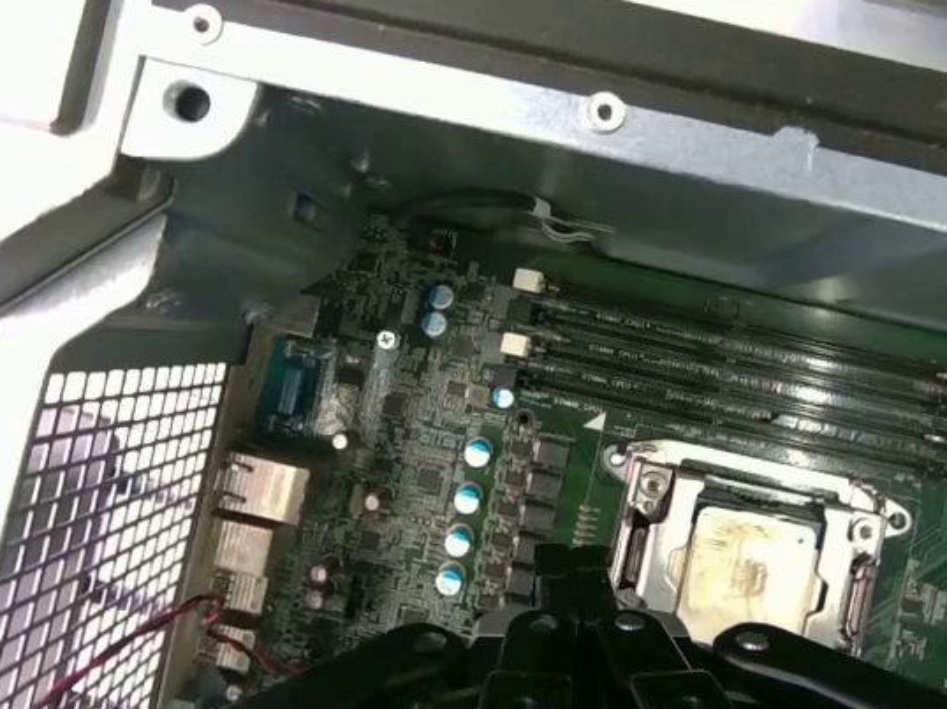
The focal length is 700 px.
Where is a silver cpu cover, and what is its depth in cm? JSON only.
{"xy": [733, 539], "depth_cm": 21.9}
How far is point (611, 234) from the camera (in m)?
0.207
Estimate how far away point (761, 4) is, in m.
0.260
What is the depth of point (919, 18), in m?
0.260
